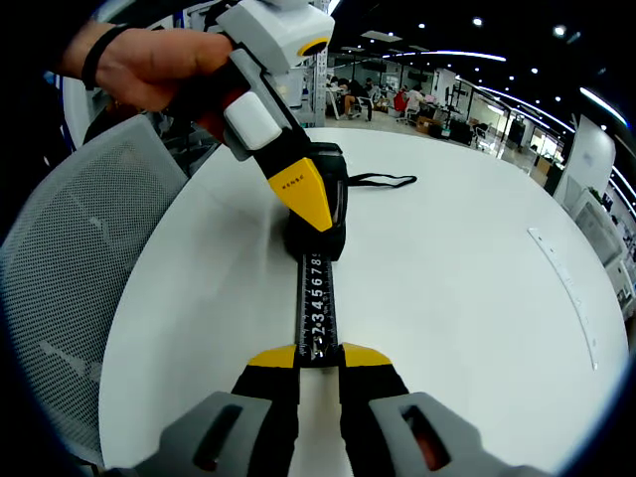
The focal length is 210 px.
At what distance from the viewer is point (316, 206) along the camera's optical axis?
0.439ft

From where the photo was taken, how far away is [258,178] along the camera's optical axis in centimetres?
29.5

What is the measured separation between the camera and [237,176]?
302 millimetres

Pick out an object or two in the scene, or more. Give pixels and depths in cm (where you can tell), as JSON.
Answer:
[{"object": "case", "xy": [339, 189], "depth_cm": 15.6}, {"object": "grey mesh chair", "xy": [80, 288]}]

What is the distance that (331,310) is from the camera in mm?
135

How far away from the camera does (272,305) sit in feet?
0.500

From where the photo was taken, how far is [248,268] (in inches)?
6.93

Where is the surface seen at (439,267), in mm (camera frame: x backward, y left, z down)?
(-183, -116, 22)

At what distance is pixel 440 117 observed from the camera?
325.7 centimetres

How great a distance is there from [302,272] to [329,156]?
0.301 ft

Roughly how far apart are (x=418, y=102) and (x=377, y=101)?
3.958 feet

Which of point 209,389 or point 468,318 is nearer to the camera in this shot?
point 209,389

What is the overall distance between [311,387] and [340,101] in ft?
15.047

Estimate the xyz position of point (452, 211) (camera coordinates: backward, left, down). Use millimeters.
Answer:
(-257, -188, -49)

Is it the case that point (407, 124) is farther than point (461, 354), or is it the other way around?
point (407, 124)

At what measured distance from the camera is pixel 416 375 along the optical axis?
114mm

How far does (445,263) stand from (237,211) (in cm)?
24.0

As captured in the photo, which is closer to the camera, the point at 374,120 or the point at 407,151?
the point at 407,151
